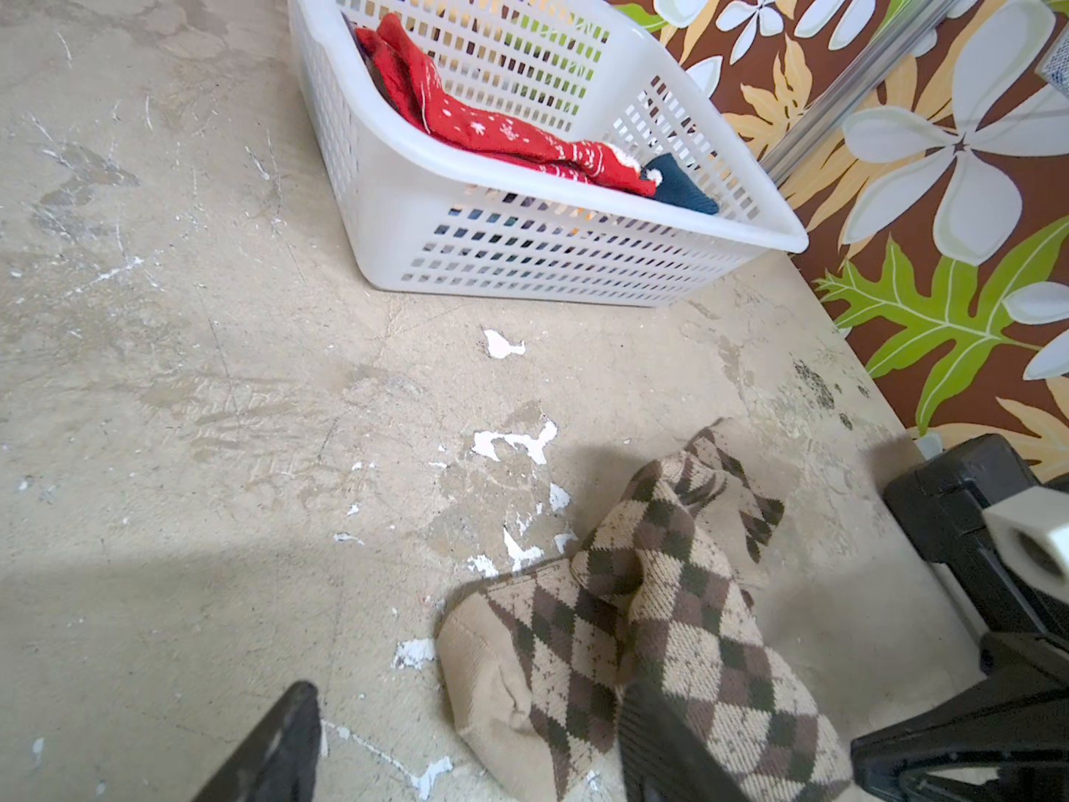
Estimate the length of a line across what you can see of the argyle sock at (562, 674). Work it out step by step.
Physical size ≈ 13.2 cm
Opposite edges: (450, 702), (755, 628)
Size in the image = √((755 - 450)² + (702 - 628)²) = 314 px
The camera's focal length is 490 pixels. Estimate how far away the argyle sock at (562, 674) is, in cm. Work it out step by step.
Depth = focal length × physical size / size in the image = 490 × 13.2 / 314 = 20.6 cm
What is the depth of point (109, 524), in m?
0.170
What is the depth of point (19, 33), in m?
0.255
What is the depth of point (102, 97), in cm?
25.9
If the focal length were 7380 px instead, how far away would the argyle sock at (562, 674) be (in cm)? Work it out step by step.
Depth = focal length × physical size / size in the image = 7380 × 13.2 / 314 = 310.2 cm
